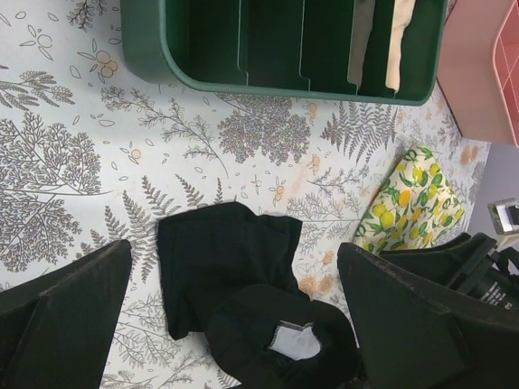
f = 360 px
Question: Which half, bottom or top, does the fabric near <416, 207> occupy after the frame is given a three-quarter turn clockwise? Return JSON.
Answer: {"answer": "top"}

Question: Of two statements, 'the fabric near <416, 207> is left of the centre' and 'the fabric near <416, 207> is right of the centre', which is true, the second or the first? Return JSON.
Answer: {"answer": "the second"}

